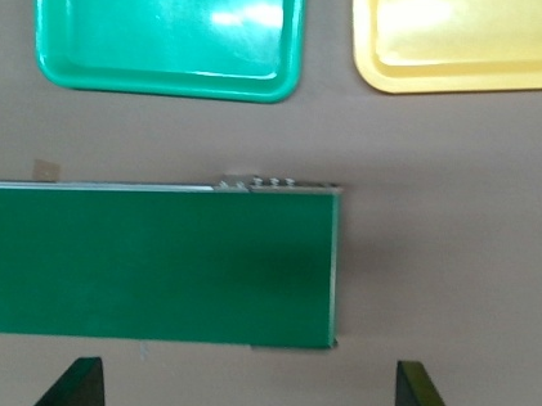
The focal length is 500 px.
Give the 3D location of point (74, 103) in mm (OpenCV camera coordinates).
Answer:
(-200, -102, 510)

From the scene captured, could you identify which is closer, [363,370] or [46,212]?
[46,212]

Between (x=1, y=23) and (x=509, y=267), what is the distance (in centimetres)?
56.9

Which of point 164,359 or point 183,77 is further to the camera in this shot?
point 164,359

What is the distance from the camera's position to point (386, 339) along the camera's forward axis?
0.54m

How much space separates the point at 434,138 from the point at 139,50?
11.87 inches

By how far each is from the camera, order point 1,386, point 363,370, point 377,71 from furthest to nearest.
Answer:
1. point 1,386
2. point 363,370
3. point 377,71

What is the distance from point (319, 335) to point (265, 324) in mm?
52

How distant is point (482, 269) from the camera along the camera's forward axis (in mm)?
506

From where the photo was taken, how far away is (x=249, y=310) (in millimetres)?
470

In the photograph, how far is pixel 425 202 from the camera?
0.50 metres

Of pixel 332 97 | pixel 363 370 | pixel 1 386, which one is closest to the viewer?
pixel 332 97

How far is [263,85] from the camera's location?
47.4 centimetres

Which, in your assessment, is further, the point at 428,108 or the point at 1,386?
the point at 1,386

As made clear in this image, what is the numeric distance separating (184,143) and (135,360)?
10.16 inches

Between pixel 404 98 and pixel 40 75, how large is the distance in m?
0.36

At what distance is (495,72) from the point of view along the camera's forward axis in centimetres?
44.4

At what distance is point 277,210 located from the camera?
445 mm

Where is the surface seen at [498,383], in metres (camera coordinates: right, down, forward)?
(0.248, 0.197, 0.535)

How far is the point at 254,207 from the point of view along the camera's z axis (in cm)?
44.6

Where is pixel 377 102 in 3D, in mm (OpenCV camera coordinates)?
(104, -98, 478)

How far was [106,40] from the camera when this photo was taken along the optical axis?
49.1 cm

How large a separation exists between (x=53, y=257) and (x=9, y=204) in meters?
0.06
